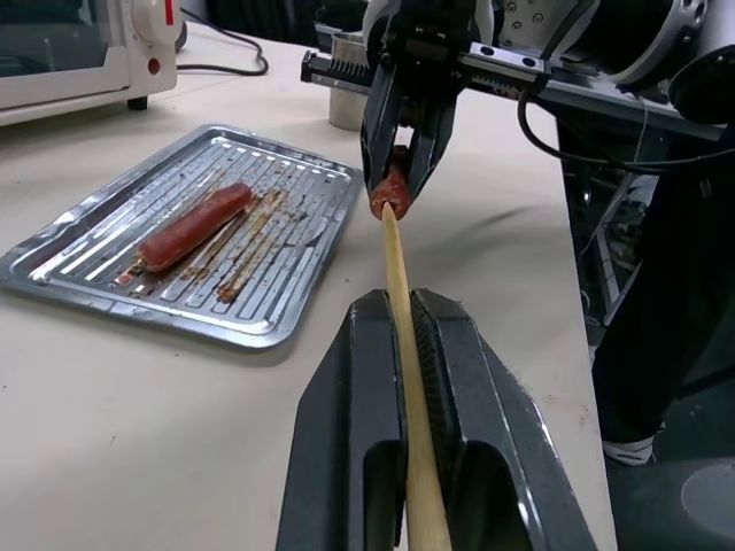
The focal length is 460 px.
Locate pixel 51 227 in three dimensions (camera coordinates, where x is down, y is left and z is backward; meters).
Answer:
(-0.026, 0.163, -0.232)

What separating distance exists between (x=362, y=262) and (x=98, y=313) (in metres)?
0.138

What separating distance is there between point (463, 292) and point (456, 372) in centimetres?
19.9

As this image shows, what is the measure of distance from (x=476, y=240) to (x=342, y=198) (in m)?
0.100

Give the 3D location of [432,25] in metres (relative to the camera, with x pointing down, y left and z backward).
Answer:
(-0.118, -0.031, -0.211)

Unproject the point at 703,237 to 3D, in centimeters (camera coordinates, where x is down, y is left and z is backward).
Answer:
(-7.5, -61.3, -81.4)

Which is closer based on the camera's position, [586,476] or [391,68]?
[586,476]

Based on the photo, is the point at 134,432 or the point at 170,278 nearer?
the point at 134,432

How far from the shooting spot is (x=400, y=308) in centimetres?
9.8

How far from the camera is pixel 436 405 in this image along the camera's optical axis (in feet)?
0.219

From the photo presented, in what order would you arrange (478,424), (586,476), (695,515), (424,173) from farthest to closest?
(695,515), (424,173), (586,476), (478,424)

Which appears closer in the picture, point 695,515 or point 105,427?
point 105,427

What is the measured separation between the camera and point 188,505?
142mm

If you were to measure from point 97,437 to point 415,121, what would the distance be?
19.5 cm

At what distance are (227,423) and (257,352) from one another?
0.037 m

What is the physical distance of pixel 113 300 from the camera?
0.661 ft

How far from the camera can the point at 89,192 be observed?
11.13 inches

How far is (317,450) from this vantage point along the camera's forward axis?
0.199 feet

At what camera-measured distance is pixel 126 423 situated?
161mm

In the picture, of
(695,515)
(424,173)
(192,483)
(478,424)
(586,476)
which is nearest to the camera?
(478,424)

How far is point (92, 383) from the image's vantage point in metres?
0.172

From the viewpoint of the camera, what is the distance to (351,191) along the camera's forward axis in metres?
0.339

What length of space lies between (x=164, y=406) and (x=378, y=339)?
0.129 metres
